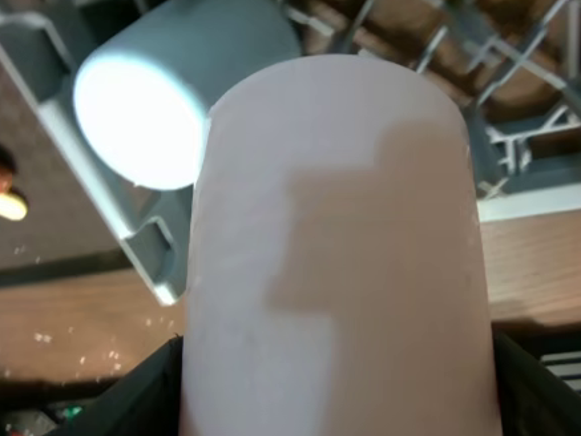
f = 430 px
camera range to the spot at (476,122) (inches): 9
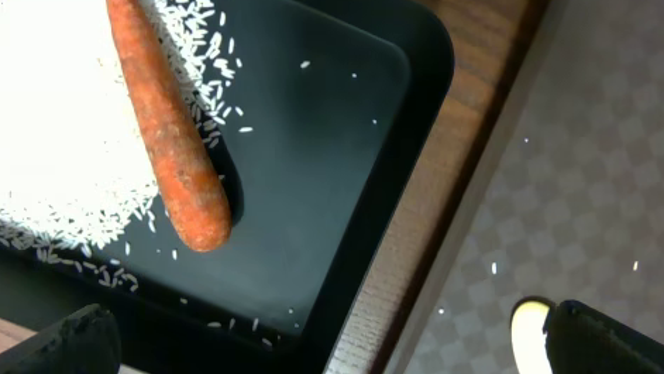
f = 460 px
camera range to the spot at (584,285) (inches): 9
